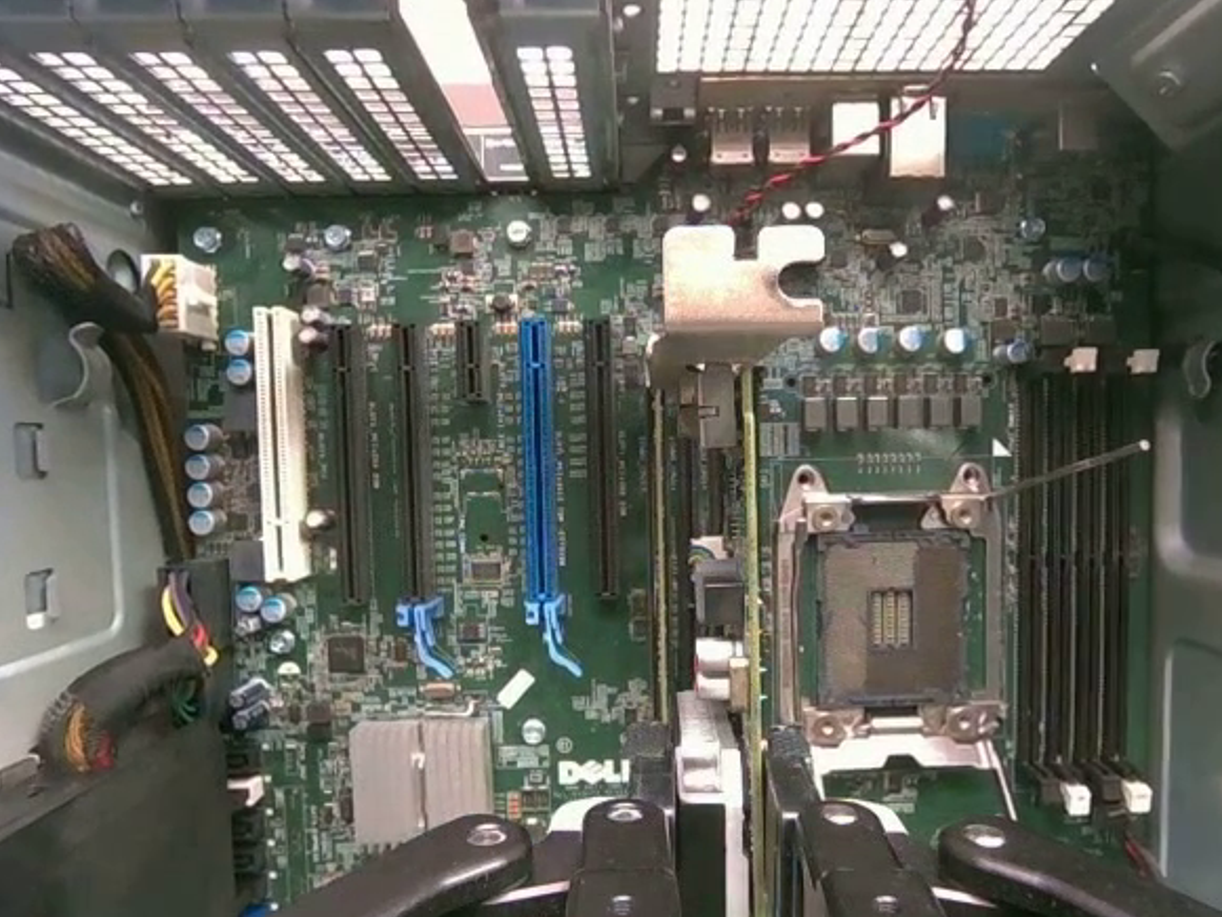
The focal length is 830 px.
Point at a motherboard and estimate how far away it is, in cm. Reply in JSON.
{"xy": [526, 541], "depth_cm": 27.0}
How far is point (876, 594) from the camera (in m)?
0.277
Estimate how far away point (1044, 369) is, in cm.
26.5
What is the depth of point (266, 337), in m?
0.255
